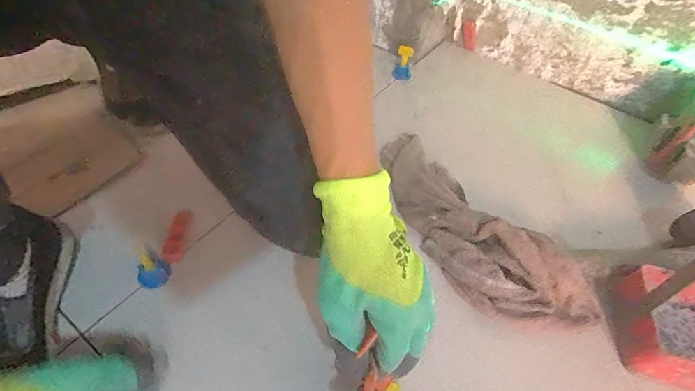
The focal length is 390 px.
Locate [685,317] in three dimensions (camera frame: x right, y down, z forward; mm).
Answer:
(371, 134, 430)

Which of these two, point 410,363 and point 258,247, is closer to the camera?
point 410,363

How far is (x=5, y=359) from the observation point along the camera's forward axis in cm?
31.9

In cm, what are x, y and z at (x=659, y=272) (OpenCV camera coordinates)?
(32.6, 8.1, 41.0)

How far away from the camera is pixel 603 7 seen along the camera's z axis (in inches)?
24.47

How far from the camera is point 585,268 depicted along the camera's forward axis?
443 mm

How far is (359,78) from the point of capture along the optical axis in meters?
0.29

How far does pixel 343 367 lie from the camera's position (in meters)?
0.38

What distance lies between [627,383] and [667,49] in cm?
51.8

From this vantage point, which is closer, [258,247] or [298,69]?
[298,69]

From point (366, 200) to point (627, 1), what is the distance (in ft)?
1.95

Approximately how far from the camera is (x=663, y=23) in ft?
1.96

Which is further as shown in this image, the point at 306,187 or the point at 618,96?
the point at 618,96

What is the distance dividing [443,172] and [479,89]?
317 millimetres

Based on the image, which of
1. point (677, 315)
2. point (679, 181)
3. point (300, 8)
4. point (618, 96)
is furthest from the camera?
point (618, 96)

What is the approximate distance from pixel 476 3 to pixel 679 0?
0.973ft

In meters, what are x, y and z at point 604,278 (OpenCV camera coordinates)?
(0.286, 0.093, 0.436)

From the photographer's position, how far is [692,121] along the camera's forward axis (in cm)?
55.0

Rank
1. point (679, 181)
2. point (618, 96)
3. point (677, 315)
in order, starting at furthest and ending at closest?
point (618, 96)
point (679, 181)
point (677, 315)

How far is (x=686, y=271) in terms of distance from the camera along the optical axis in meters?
0.40

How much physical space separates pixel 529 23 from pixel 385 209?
588mm

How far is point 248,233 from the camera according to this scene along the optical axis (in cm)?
47.3

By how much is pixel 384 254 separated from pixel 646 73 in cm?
63.0
